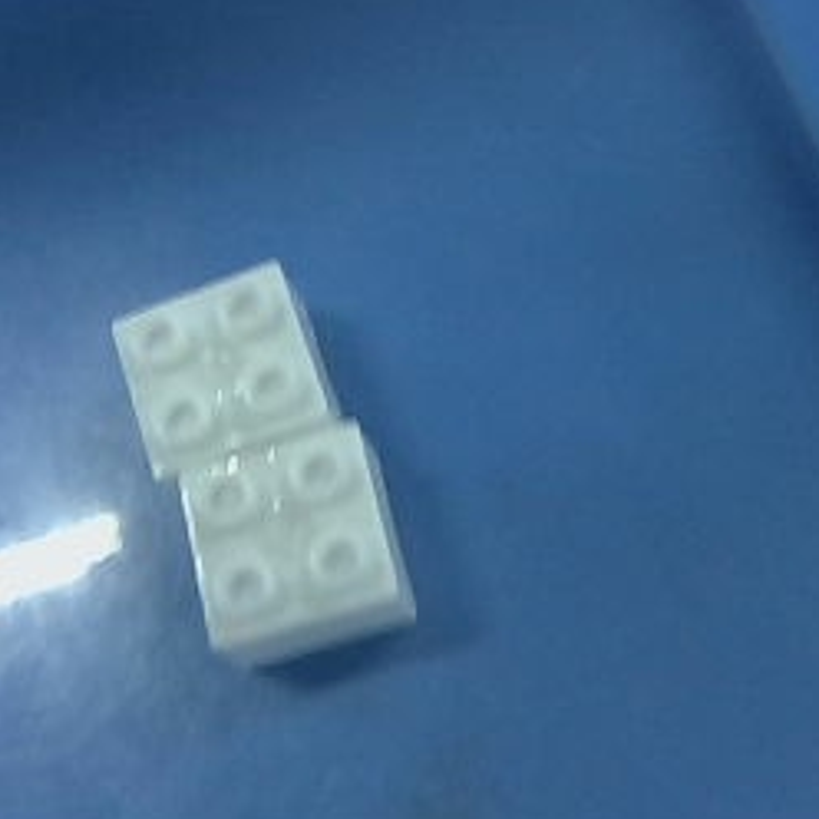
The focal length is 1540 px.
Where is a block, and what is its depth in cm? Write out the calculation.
Location: (298, 559)
Edge pixels: (262, 446), (320, 649)
Apparent size = √((320 − 262)² + (649 − 446)²) = 211 px
Physical size ≈ 3.5 cm
Distance = focal length × physical size / apparent size = 1540 × 3.5 / 211 = 25.5 cm
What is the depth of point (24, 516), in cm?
28.2
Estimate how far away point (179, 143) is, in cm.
30.9
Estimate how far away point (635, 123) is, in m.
0.299
